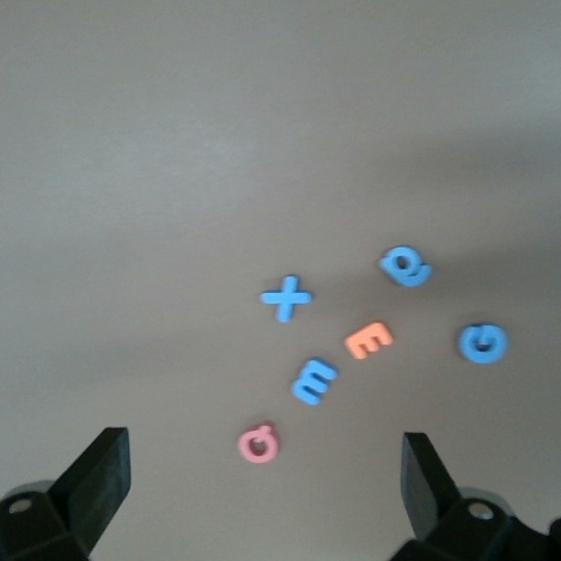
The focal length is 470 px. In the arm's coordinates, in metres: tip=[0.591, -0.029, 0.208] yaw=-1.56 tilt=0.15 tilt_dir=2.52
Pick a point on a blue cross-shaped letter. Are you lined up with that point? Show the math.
Blue cross-shaped letter: pixel (287, 297)
Going straight down, the gripper lands at: (306, 303)
Gap right in the image ≈ -0.015 m
Gap up in the image ≈ 0.005 m
Image right, in the arm's axes = (cos(yaw), sin(yaw)) = (cos(-1.56), sin(-1.56)) = (0.011, -1.000)
Image up, in the arm's axes = (-sin(yaw), cos(yaw)) = (1.000, 0.011)
Move = gap right * image right + gap up * image up = -0.015 * (0.011, -1.000) + 0.005 * (1.000, 0.011) = (0.005, 0.015) m
Target = tip + move = (0.591, -0.029) + (0.005, 0.015) = (0.596, -0.014) m
Distance to move = sqrt(0.005^2 + 0.015^2) = 0.016 m
Lined up (within 0.02 m)? 0.016 < 0.02, so yes
